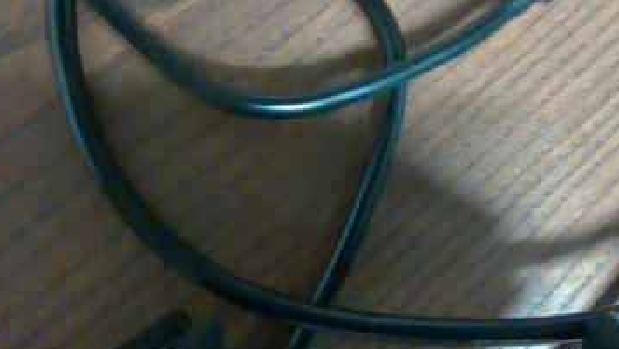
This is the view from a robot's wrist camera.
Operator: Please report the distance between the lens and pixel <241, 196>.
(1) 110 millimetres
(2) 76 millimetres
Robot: (1) 110 millimetres
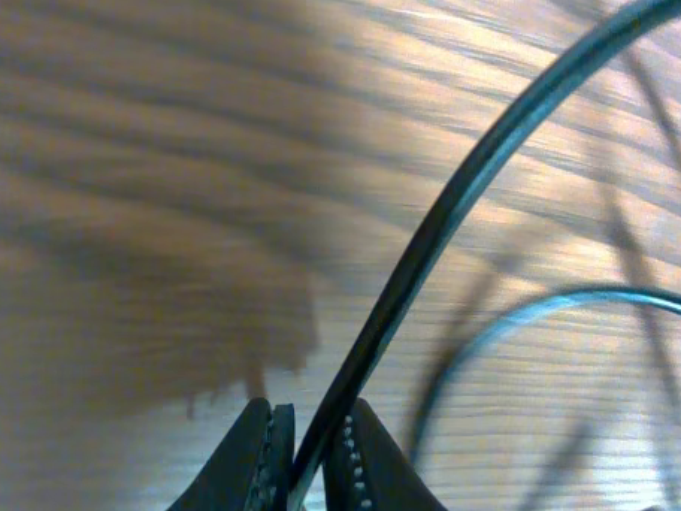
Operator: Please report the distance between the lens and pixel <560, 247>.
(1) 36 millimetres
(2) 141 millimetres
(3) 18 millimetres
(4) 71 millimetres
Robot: (2) 141 millimetres
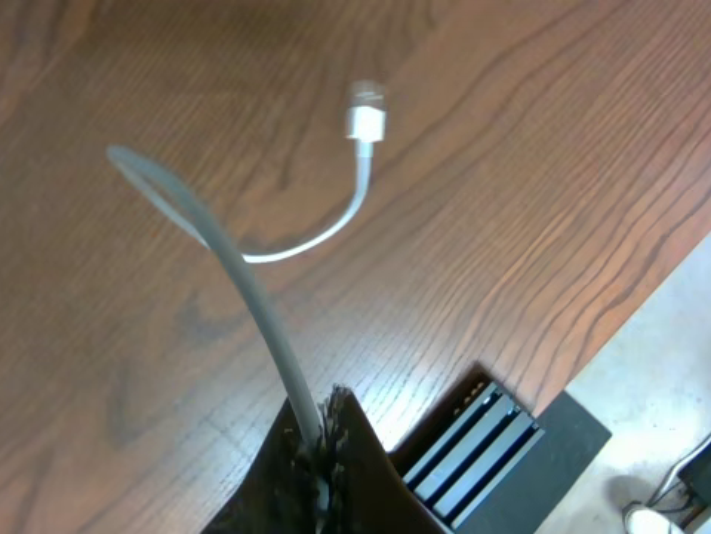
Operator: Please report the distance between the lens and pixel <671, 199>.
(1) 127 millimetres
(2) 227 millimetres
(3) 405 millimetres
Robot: (3) 405 millimetres
